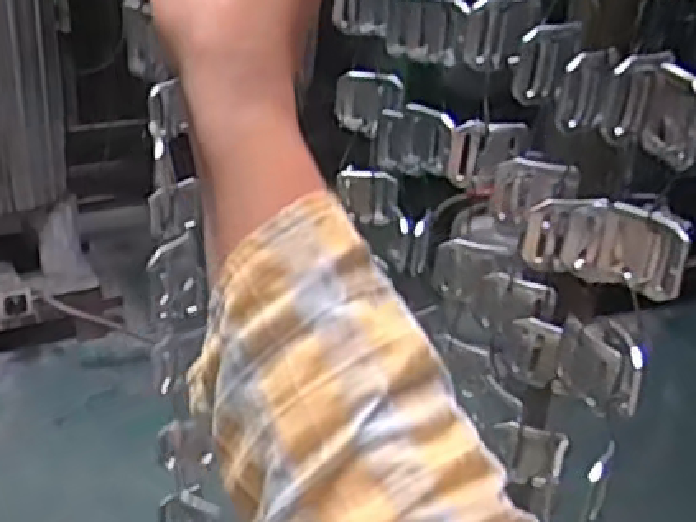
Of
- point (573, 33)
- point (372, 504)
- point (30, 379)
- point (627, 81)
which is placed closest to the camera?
point (372, 504)

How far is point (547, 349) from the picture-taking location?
1.346 ft

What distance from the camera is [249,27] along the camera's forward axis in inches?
12.73

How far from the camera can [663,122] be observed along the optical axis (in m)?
0.338

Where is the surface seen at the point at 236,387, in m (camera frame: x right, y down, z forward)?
(-0.039, 0.044, 0.319)

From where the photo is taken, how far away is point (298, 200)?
32.0cm

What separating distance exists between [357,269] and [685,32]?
7.915ft

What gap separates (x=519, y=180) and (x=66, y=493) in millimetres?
1787

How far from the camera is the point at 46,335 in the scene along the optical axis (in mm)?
2640

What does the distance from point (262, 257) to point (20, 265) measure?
2397mm

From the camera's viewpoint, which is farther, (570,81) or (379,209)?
(379,209)

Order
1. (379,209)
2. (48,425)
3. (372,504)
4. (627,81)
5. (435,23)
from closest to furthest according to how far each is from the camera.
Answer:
1. (372,504)
2. (627,81)
3. (435,23)
4. (379,209)
5. (48,425)

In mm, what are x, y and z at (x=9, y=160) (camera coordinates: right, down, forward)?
(-904, -269, 2420)

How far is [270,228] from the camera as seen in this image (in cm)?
31.6

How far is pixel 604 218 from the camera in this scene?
0.364 m

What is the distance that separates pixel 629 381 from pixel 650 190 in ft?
7.886

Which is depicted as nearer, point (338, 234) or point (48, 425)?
point (338, 234)

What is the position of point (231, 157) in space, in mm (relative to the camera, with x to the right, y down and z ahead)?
(-41, -36, 324)

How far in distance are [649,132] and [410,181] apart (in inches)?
6.54

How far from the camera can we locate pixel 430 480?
0.300 metres

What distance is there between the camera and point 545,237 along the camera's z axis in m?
0.391

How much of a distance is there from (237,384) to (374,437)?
5.2cm
